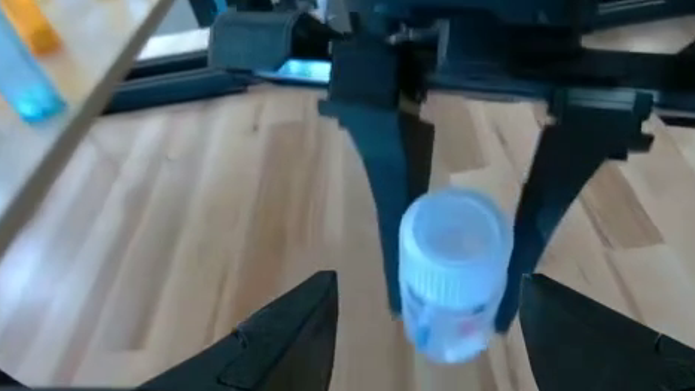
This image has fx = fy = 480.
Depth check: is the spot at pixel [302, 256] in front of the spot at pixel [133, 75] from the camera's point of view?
yes
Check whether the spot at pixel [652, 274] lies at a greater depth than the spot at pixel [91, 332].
no
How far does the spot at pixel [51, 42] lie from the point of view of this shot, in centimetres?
34.8 cm
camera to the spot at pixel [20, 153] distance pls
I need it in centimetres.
25.1 cm
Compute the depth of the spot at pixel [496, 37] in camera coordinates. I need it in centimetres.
14.8 cm
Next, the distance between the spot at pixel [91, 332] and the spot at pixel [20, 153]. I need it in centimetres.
15.3 cm
